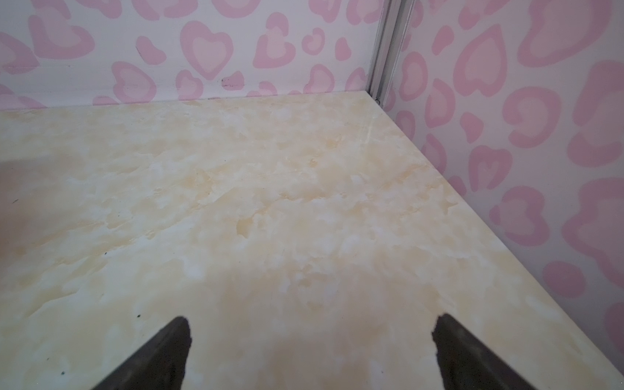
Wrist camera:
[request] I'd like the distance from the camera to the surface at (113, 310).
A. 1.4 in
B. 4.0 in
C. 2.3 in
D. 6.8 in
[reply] D.
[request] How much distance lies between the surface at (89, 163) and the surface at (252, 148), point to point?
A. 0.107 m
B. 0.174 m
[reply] B.
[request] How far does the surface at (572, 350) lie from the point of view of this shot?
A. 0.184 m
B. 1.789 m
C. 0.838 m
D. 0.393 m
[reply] A.
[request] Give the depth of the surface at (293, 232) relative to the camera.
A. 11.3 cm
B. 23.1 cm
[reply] B.
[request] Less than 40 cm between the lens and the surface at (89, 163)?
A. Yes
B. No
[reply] A.
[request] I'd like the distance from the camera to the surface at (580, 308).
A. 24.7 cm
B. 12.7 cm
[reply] A.
